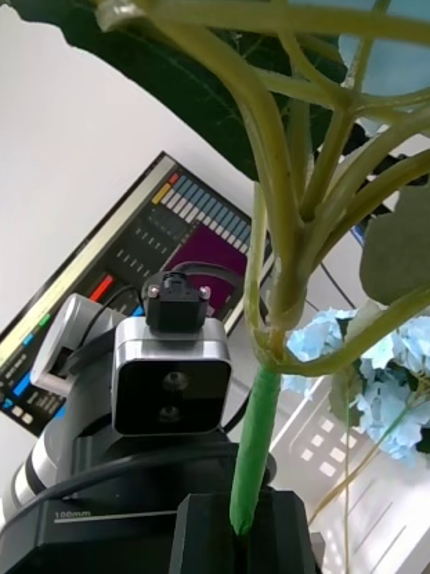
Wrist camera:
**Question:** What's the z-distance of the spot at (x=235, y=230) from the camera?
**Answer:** 219.0 centimeters.

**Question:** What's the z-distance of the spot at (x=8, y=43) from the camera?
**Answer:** 219.5 centimeters.

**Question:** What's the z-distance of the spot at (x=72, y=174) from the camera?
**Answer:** 225.8 centimeters.

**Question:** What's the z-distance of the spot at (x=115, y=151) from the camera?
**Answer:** 225.9 centimeters.

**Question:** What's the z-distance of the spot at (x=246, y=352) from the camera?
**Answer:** 233.9 centimeters.

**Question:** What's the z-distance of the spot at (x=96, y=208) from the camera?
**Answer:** 227.7 centimeters.

